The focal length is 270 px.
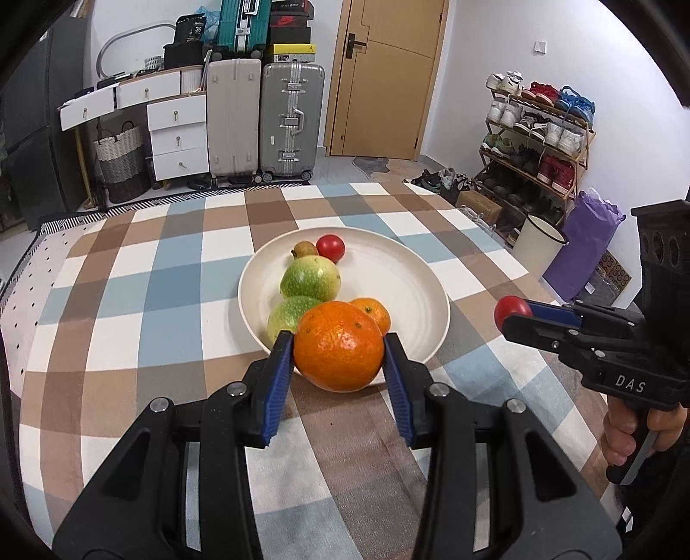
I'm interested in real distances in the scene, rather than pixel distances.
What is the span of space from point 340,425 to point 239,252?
0.259 m

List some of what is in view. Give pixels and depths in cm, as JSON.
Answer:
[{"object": "shoe rack", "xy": [539, 134], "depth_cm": 110.2}, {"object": "white plate", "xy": [401, 276], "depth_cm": 34.4}, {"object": "white bin", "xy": [539, 244], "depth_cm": 109.4}]

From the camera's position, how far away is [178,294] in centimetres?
27.7

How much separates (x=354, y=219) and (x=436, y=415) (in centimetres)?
41.1

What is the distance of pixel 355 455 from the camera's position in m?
0.176

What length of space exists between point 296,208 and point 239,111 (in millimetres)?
1411

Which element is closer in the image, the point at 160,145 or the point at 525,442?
the point at 525,442

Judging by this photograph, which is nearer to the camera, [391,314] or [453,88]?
[391,314]

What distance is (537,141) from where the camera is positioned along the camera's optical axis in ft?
3.746

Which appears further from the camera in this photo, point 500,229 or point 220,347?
point 500,229

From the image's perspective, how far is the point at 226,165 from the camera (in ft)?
5.297

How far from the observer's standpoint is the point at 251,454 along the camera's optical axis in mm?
165

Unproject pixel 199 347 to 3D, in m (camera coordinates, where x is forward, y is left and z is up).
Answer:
(0.233, 0.138, -0.078)

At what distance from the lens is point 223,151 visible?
1.539 m

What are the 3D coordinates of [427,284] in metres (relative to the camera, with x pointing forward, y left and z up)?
(0.317, -0.112, -0.019)

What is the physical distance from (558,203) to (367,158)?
5.979 feet

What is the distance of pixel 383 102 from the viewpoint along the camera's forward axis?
2160mm

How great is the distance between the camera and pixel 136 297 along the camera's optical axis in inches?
10.24
